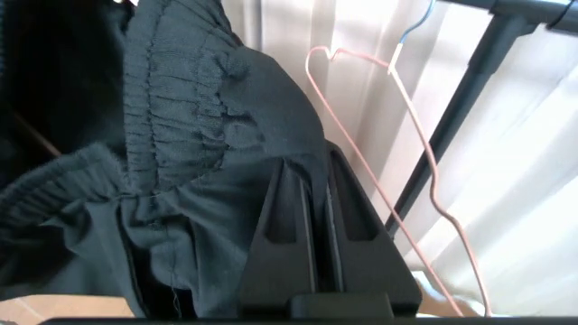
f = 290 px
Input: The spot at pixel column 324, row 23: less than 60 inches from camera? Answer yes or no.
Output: yes
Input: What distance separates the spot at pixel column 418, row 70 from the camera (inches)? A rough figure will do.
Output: 27 inches
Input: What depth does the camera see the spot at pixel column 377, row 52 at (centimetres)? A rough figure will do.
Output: 70 centimetres
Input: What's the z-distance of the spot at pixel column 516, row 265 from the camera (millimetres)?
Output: 944 millimetres
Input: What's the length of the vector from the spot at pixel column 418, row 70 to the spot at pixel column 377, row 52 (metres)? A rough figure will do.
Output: 0.11 metres
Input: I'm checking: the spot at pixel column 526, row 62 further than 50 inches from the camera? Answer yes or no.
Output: no
